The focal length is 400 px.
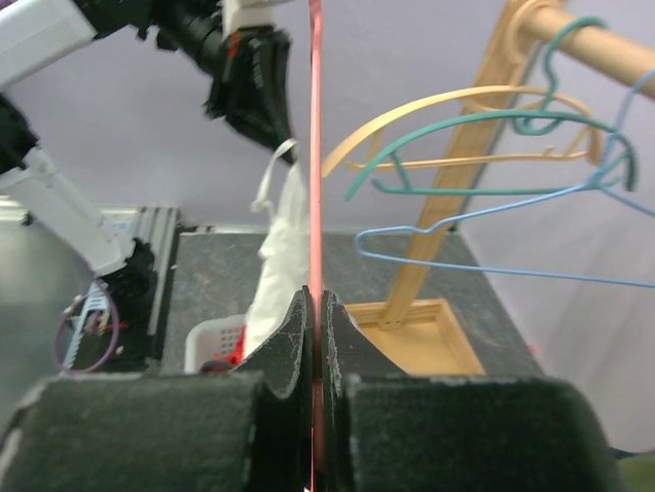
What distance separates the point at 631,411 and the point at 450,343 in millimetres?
289

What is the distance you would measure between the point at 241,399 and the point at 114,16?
1.545 feet

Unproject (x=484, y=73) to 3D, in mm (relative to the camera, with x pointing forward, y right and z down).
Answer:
(460, 181, -198)

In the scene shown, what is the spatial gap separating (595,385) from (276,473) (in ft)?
2.68

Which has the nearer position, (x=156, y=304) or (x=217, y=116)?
(x=217, y=116)

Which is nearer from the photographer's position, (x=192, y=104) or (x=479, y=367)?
(x=479, y=367)

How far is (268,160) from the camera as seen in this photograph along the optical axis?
2.995ft

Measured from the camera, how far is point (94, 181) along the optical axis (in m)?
0.88

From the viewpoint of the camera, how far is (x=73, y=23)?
0.39 m

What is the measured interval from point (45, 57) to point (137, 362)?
0.46m

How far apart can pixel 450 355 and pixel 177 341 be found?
504 mm

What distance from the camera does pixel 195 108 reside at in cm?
80.7

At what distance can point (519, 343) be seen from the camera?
0.82 metres

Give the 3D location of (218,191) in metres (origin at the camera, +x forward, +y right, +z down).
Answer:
(0.948, -0.258, -0.128)

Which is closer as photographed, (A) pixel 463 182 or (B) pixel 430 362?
(A) pixel 463 182

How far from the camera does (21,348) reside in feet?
2.10

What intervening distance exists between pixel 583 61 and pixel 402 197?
2.266 feet

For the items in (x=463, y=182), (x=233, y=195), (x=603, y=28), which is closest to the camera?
(x=603, y=28)

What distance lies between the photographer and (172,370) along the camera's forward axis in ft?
2.17

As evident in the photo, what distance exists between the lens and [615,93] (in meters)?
0.66

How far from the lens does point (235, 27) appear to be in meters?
0.36

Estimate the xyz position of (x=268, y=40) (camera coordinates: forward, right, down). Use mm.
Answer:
(376, -55, -193)

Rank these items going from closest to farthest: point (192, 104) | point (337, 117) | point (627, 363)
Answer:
point (627, 363)
point (192, 104)
point (337, 117)
